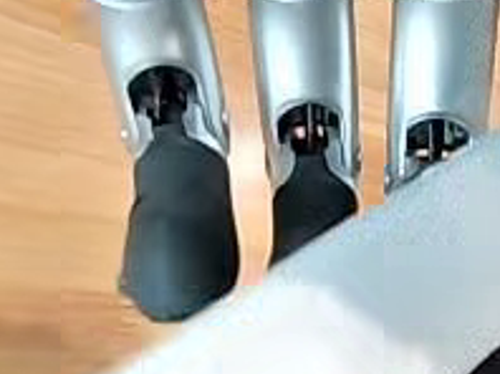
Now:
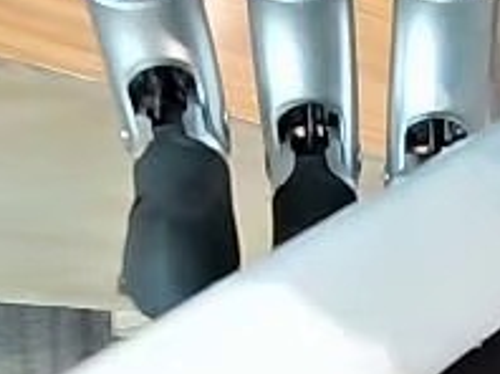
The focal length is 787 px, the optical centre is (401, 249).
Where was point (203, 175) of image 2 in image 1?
on the gripper
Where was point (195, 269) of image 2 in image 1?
on the gripper
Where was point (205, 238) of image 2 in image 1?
on the gripper
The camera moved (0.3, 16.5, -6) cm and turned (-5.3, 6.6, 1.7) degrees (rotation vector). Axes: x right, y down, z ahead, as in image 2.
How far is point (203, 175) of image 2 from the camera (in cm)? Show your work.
Match in image 1: it moves with the camera, so can't triangulate
Depth ≈ 12.6 cm
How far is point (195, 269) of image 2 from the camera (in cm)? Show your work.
Match in image 1: it moves with the camera, so can't triangulate
Depth ≈ 11.8 cm
